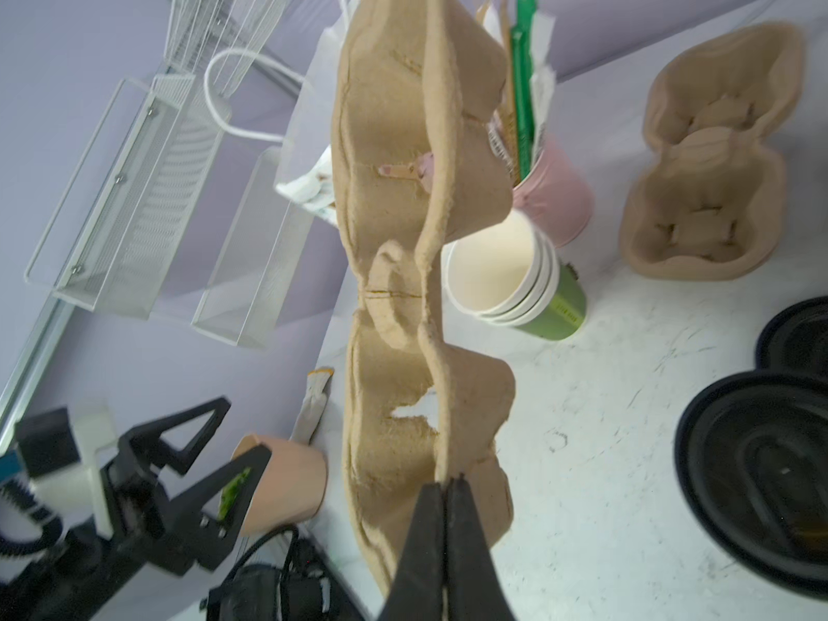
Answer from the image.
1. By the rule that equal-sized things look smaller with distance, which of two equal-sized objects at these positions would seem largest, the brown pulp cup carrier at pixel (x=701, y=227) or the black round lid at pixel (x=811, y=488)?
the black round lid
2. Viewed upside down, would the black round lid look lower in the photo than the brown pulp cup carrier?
no
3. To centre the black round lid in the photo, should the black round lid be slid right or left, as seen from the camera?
left
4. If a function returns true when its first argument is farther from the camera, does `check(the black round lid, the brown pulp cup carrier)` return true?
no
